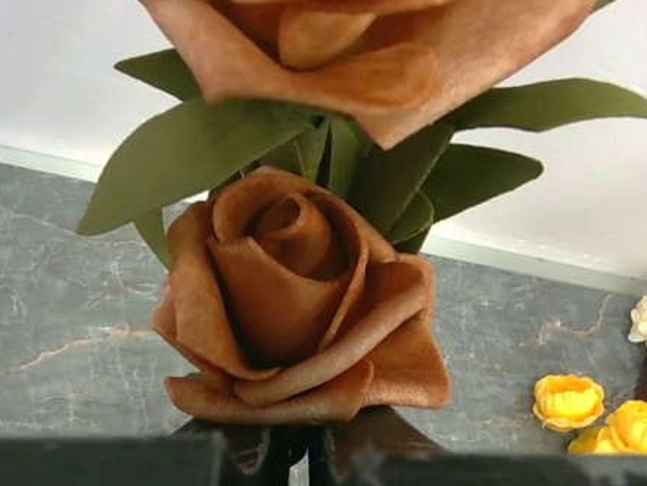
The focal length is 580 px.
- Is the spot at pixel (459, 181) at a shallower depth than the spot at pixel (612, 220)?
A) No
B) Yes
- B)
- Is the spot at pixel (36, 460) at a shallower depth than the spot at pixel (414, 27)?
A) Yes
B) No
- A)
- Is the spot at pixel (43, 146) at a shallower depth than the spot at pixel (631, 293)?
A) No
B) Yes
- B)
- Tell me the distance from the viewpoint to the spot at pixel (115, 417).
A) 37.7 cm
B) 26.6 cm
- A)
- I'm wondering how far the spot at pixel (43, 146) is from the spot at pixel (414, 27).
A) 63.5 cm
B) 31.1 cm
C) 90.7 cm
D) 44.4 cm
- D)
